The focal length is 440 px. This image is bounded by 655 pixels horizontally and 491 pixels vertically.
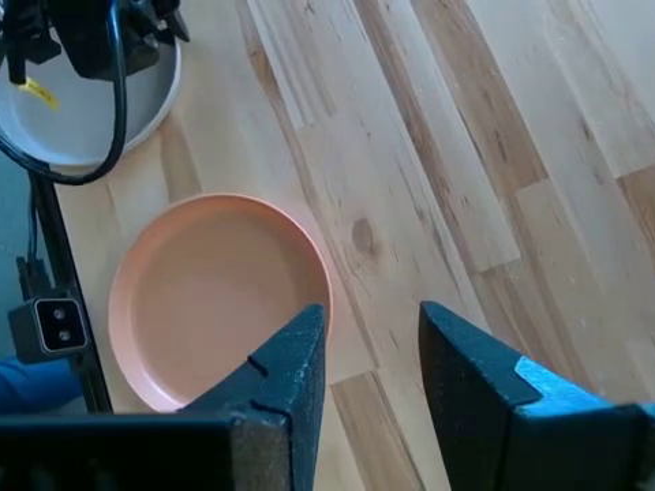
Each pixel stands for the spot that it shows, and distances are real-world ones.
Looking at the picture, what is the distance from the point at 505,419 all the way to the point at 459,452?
0.021m

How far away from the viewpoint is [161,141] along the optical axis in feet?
1.316

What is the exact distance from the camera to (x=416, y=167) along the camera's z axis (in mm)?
363

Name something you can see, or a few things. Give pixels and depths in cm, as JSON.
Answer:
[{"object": "salmon plate", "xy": [221, 307], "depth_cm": 37.1}]

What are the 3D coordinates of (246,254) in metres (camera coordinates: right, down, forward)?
(-0.068, 0.008, 0.373)

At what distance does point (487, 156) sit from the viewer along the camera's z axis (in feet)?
1.167

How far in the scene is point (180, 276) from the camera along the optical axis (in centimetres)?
38.0

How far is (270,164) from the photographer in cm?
38.2

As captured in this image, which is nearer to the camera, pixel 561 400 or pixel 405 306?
pixel 561 400

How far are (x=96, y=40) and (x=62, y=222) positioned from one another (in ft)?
0.632

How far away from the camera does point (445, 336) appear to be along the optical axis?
83 mm

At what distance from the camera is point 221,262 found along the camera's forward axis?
0.376 metres

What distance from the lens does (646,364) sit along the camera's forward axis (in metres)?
0.320

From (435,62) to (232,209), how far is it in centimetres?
21.2

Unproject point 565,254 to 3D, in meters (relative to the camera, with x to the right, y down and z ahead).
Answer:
(0.183, 0.007, 0.338)

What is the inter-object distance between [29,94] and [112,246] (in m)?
0.179

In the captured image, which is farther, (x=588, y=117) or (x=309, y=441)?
(x=588, y=117)
